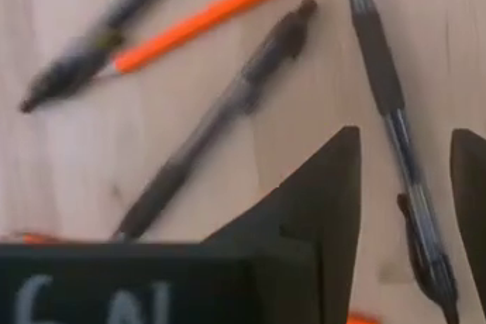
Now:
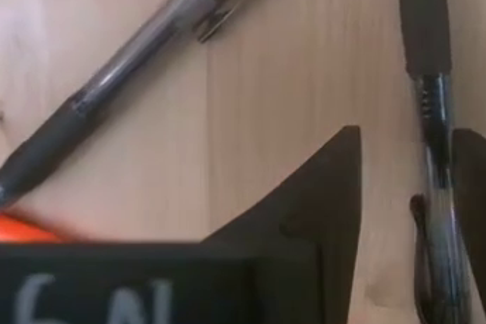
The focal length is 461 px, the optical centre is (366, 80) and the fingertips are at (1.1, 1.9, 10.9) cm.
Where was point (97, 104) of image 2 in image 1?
[182, 168]
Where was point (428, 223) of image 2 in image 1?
[411, 212]
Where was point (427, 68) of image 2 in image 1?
[390, 106]
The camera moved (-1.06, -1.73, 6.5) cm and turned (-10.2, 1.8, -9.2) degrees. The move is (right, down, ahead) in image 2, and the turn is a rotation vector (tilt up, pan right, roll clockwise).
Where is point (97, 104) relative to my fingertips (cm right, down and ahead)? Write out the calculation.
Same point in image 1: (182, 168)
Lens distortion: small
Corrected for the turn = (182, 168) rotated by (10.2, -1.8, 9.2) degrees = (162, 54)
Parallax in x = 162 - 97 = 65 px
Pixels from centre = 162 - 366 = -204 px
Depth = (focal length * move right - pixels from centre * move ahead) / parallax = (461 * (-1.06) - (-204) * 6.5) / 65 = (-488.66 - (-1326)) / 65 = 837.34 / 65 = 12.9 cm
Right of the camera = (x - centre x) * depth / focal length = (97 - 366) * 12.9 / 461 = -7.5 cm
Down from the camera = (y - centre y) * depth / focal length = (104 - 80) * 12.9 / 461 = 0.7 cm
Offset = (right, down, depth) - fingertips = (-7.5, 0.7, 12.9) - (1.1, 1.9, 10.9) = (-8.6, -1.2, 2.0) cm
Between the fingers? no
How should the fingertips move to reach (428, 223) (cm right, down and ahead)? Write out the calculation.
Same point in image 1: (411, 212)
Lens distortion: small
Corrected for the turn = (411, 212) rotated by (10.2, -1.8, 9.2) degrees = (381, 131)
Parallax in y = 131 - 223 = -92 px
Pixels from centre = 131 - 80 = 51 px
Depth = (focal length * move down - pixels from centre * move ahead) / parallax = (461 * (-1.73) - 51 * 6.5) / (-92) = (-797.53 - 331.5) / (-92) = -1129.03 / (-92) = 12.3 cm
Right of the camera = (x - centre x) * depth / focal length = (428 - 366) * 12.3 / 461 = 1.7 cm
Down from the camera = (y - centre y) * depth / focal length = (223 - 80) * 12.3 / 461 = 3.8 cm
Offset = (right, down, depth) - fingertips = (1.7, 3.8, 12.3) - (1.1, 1.9, 10.9) = (0.6, 1.9, 1.4) cm
Between the fingers? no
